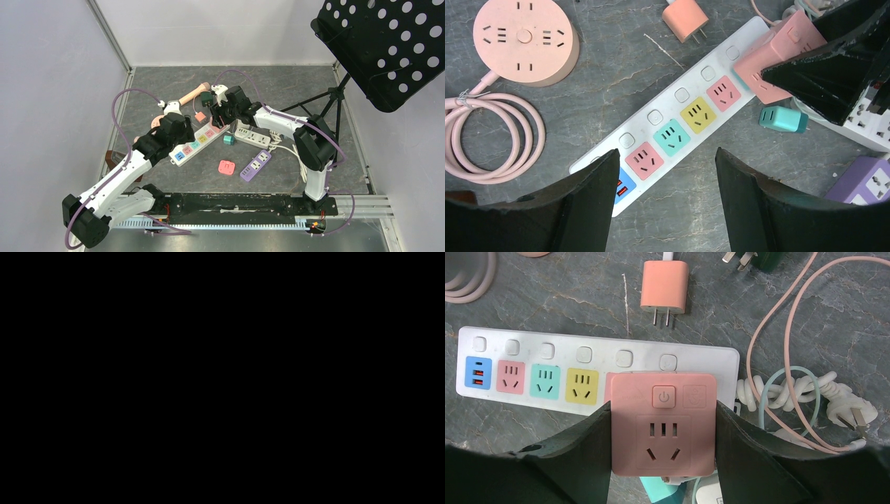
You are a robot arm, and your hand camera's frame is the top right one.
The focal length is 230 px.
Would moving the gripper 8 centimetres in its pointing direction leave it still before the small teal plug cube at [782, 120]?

Yes

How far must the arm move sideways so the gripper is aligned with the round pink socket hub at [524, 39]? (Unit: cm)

15.6 centimetres to the left or so.

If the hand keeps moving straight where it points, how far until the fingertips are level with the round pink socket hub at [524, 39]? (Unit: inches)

Something like 5.8 inches.

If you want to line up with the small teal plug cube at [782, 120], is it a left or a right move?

The answer is right.

